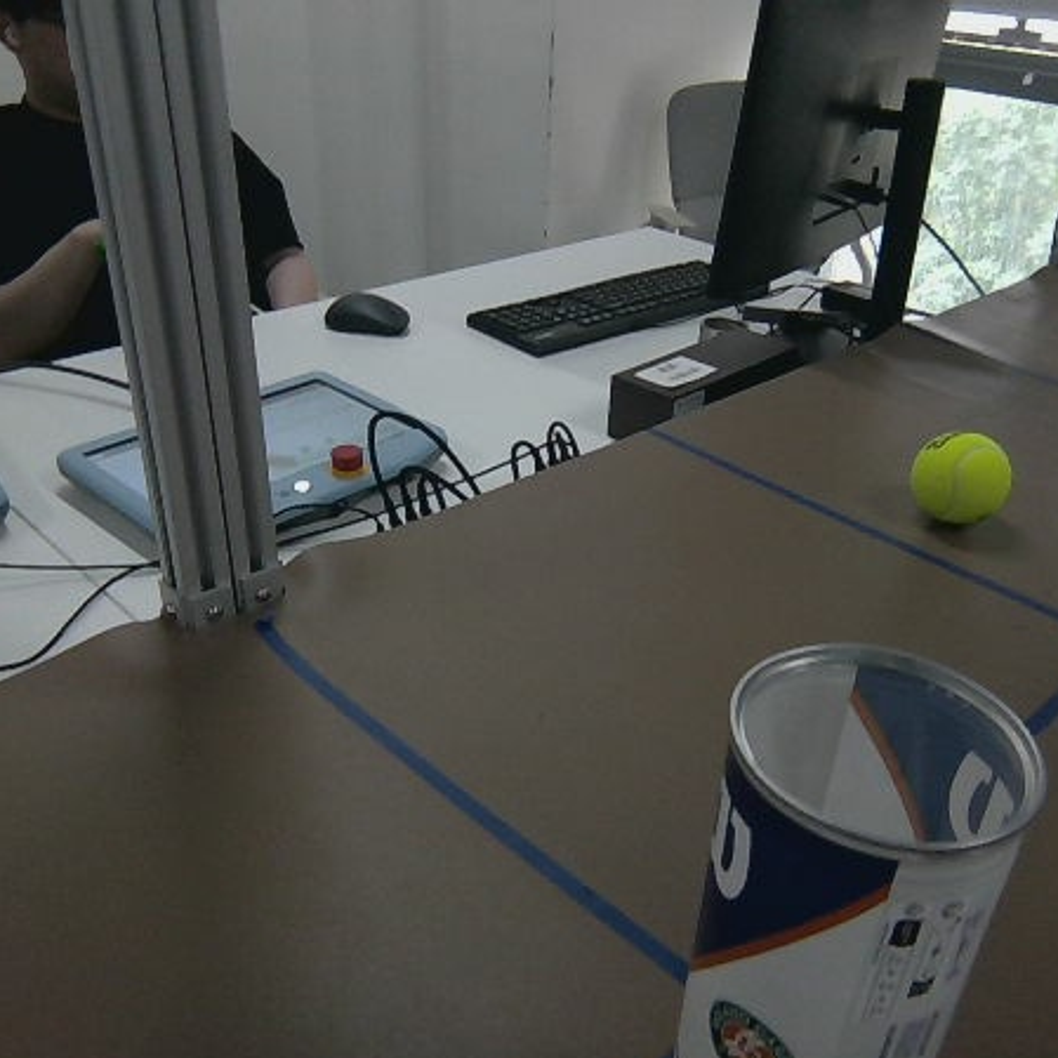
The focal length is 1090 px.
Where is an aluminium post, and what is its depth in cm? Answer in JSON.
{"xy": [184, 309], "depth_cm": 56.4}
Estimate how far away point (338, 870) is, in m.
0.552
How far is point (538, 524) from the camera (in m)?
0.883
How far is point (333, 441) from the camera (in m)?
1.125
